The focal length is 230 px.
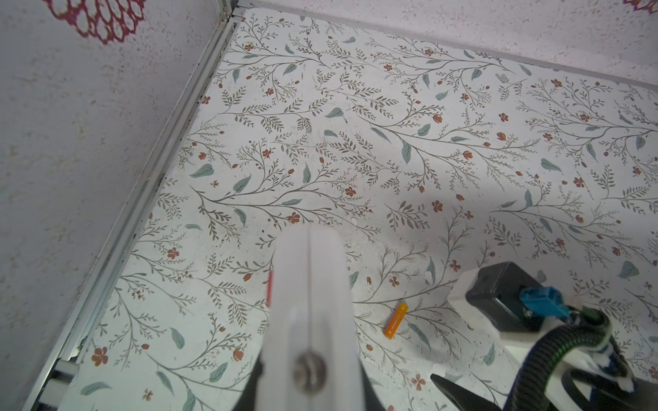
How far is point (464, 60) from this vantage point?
0.44 meters

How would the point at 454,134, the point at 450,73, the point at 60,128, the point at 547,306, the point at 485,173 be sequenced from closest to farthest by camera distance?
the point at 547,306 → the point at 60,128 → the point at 485,173 → the point at 454,134 → the point at 450,73

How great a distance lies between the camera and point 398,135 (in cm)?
37.5

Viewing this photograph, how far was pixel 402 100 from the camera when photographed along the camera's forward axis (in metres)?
0.40

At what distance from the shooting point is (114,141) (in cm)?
33.3

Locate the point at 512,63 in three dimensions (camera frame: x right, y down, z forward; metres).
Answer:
(0.389, -0.249, 0.439)

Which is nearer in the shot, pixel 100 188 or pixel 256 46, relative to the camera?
pixel 100 188

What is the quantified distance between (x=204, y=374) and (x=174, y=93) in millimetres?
430

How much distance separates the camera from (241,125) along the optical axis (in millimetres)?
371

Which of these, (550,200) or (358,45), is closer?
(550,200)

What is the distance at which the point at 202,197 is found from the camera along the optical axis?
0.33 meters

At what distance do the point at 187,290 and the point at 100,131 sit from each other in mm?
233

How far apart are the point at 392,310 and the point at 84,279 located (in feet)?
1.38

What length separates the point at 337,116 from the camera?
38.3 centimetres

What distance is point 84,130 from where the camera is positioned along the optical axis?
0.950 feet

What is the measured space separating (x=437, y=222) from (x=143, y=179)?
46.1 cm

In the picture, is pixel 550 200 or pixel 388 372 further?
pixel 550 200

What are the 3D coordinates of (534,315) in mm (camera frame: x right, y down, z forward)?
(147, 69, 151)

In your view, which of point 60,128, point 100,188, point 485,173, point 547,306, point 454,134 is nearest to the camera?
point 547,306

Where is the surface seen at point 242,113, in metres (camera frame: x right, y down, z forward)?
(-0.111, -0.139, 0.380)

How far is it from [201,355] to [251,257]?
0.11 m

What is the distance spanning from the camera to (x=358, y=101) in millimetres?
396

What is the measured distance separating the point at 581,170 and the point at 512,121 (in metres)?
0.12
